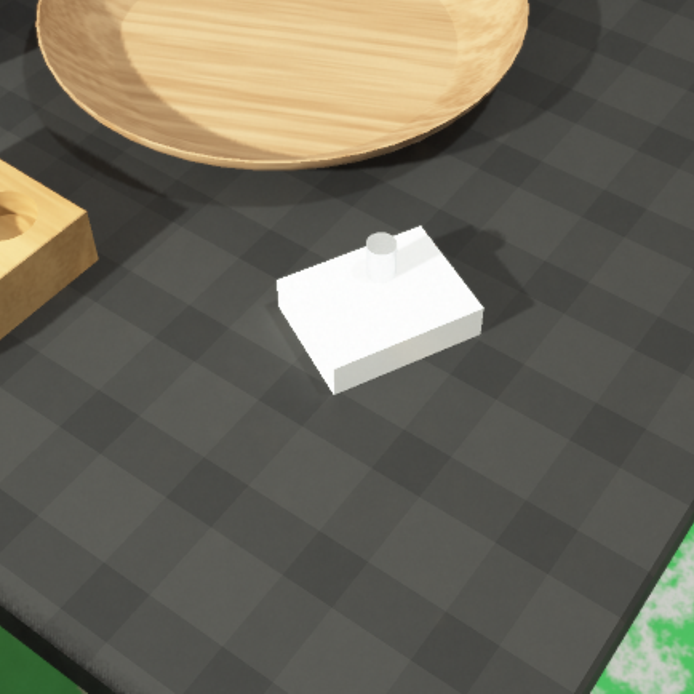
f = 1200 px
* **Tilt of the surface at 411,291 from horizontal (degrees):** 0
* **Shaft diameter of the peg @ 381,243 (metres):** 0.012
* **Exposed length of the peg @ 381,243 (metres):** 0.016
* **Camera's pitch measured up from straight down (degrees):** 39
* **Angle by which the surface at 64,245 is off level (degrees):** 90
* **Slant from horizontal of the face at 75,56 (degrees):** 35
